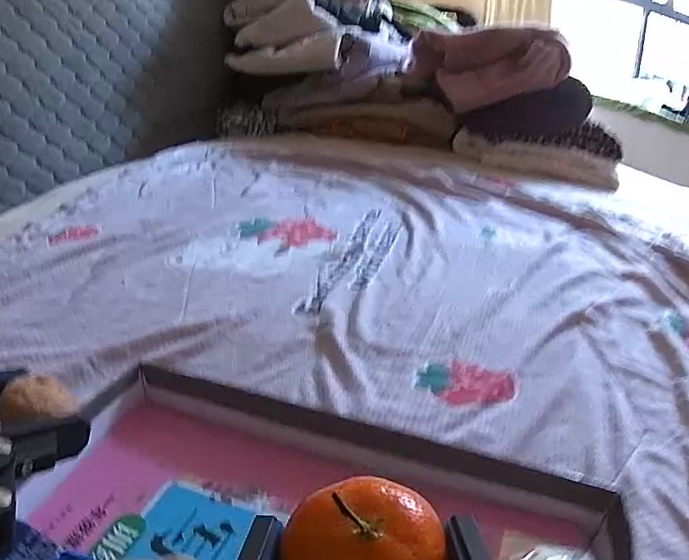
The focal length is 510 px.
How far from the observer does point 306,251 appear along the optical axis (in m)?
0.53

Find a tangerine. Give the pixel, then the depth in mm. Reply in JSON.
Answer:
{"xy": [362, 556], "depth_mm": 89}

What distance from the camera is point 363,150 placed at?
1.06 meters

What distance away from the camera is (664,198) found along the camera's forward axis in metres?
1.07

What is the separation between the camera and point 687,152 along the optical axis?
2.21 m

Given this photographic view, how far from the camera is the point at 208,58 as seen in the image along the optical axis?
1.21 meters

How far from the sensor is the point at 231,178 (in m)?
0.76

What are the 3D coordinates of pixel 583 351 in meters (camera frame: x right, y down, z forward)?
(0.200, 0.053, 0.394)

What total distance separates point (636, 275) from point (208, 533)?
53.0 centimetres

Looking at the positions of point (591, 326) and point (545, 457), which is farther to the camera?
point (591, 326)

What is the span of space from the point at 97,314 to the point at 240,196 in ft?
1.05

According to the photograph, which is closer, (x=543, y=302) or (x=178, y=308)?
(x=178, y=308)

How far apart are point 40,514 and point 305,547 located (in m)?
0.21

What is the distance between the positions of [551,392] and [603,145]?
0.93 m

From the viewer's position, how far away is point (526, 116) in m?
1.03

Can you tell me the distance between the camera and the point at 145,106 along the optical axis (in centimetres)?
104.8

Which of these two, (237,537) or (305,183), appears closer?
(237,537)

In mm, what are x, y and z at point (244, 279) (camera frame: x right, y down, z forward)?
(-92, -2, 468)
